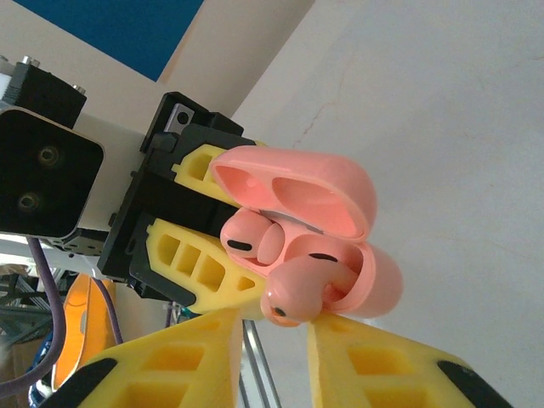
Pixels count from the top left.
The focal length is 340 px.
Q1. Is the earbud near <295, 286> past the 9mm mark from the gripper's fingertips when measured in a straight line? Write 1 for yes and 0 for no.
A1. 1

Q2. In this image, which way should the gripper move vertically to get closer to the salmon-pink charging case near <318, 195>? Answer up or down.
A2. up

Q3. Which is it in the photo: is the lid up or down from the earbud?
A3. up

Q4. Tell me: does a rightward step of the gripper take it toward the salmon-pink charging case near <318, 195>? Write 1 for yes and 0 for no.
A4. 1

